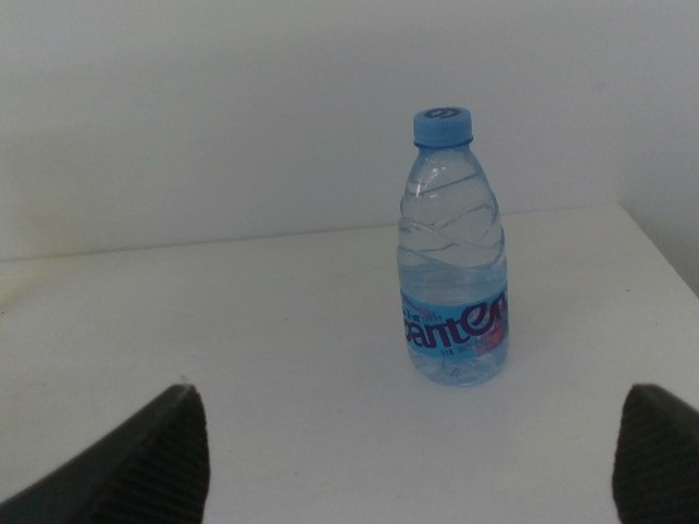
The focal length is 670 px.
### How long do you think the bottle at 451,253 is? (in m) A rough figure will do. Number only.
0.16

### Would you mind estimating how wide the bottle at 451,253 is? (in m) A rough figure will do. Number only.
0.06

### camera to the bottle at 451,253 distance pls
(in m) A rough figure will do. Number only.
0.37

